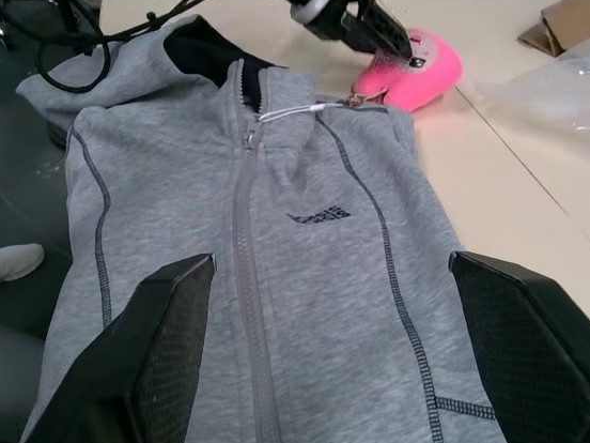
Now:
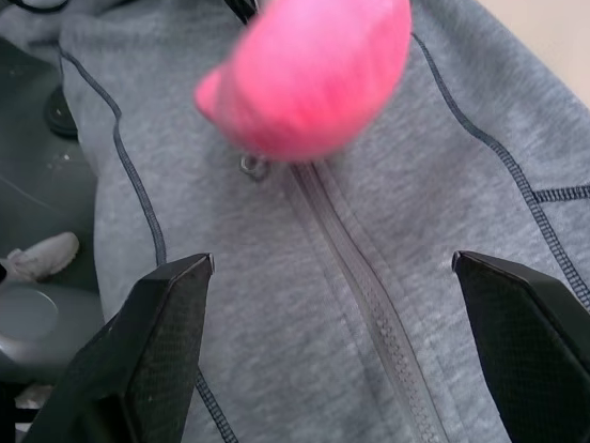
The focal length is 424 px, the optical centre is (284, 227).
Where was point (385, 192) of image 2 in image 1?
[313, 357]
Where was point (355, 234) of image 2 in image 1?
[277, 394]
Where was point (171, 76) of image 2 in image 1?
[162, 187]
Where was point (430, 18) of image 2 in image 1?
[393, 201]
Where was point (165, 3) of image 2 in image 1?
[176, 118]
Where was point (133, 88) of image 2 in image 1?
[126, 187]
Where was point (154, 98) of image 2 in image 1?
[141, 204]
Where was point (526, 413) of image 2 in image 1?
on the gripper
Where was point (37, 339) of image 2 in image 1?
out of view
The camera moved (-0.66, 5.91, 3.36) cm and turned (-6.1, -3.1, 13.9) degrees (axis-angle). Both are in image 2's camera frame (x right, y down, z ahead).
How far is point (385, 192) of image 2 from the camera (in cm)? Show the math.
Same point in image 1: (313, 357)
Lens distortion: small
Corrected for the turn = (313, 357) rotated by (6.1, 3.1, -13.9) degrees = (359, 297)
Disparity in y = 297 − 192 = 105 px
Pixels from centre = 297 − 227 = 70 px
Depth = (focal length × move down − pixels from centre × move ahead) / disparity = (424 × 5.91 − 70 × 3.36) / 105 = (2505.84 − 235.2) / 105 = 2270.64 / 105 = 21.6 cm
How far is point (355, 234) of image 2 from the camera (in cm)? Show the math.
Same point in image 1: (277, 394)
Lens distortion: small
Corrected for the turn = (277, 394) rotated by (6.1, 3.1, -13.9) degrees = (333, 339)
Disparity in y = 339 − 234 = 105 px
Pixels from centre = 339 − 227 = 112 px
Depth = (focal length × move down − pixels from centre × move ahead) / disparity = (424 × 5.91 − 112 × 3.36) / 105 = (2505.84 − 376.32) / 105 = 2129.52 / 105 = 20.3 cm
